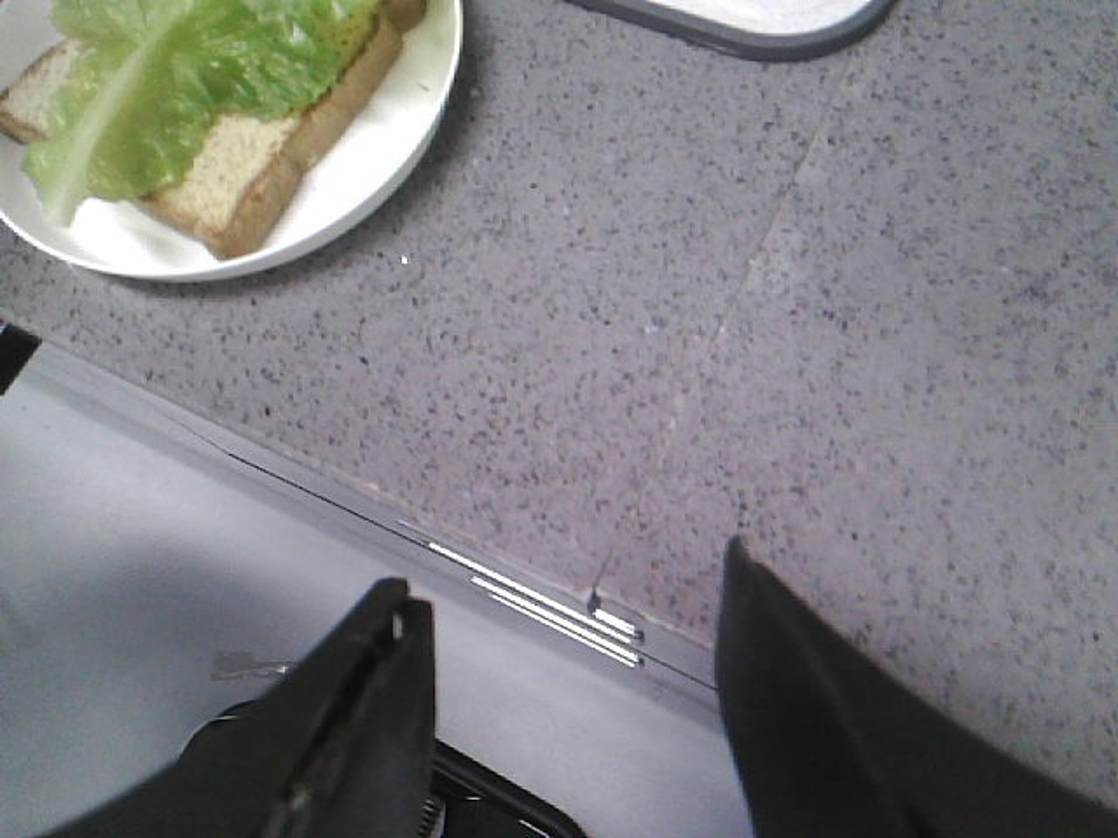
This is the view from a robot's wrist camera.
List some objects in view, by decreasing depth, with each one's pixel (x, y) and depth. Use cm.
1. white plate: [383, 145], 30.7 cm
2. bread slice: [248, 171], 28.8 cm
3. green lettuce leaf: [151, 79], 28.5 cm

